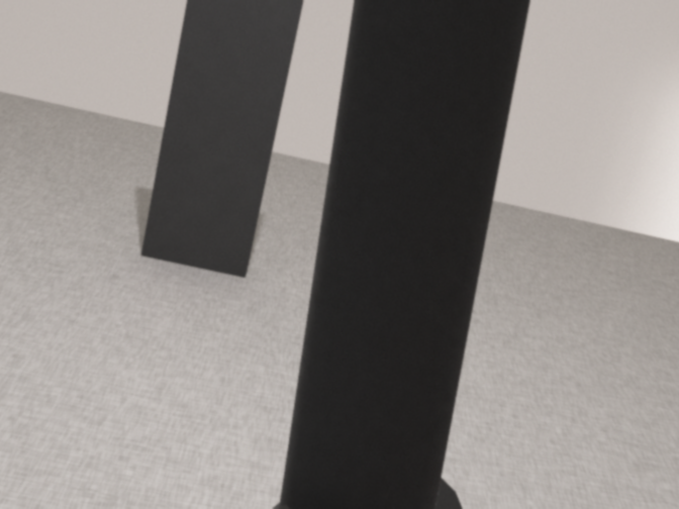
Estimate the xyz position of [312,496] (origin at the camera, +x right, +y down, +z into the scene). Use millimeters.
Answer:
(-9, 84, 406)

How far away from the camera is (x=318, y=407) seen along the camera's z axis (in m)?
0.40

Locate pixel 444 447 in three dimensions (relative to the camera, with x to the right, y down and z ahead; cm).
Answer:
(3.7, 6.8, 41.1)

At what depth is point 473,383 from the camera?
2.92 m

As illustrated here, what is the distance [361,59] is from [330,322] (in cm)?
8.8

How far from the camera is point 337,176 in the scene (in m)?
0.39

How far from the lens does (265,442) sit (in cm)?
237.2

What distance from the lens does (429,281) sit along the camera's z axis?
37.9 cm

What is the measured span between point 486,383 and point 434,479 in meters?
2.56

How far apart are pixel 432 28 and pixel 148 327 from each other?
8.226 ft

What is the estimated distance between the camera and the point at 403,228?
37.3 cm

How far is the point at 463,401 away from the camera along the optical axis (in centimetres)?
279.5

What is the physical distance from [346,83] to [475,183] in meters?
0.05

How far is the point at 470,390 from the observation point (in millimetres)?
2871

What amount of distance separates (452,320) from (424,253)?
2.7 cm

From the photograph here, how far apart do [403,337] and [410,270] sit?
0.02 meters

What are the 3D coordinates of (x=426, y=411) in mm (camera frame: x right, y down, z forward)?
(30, 53, 396)

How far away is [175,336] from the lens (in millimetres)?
2788
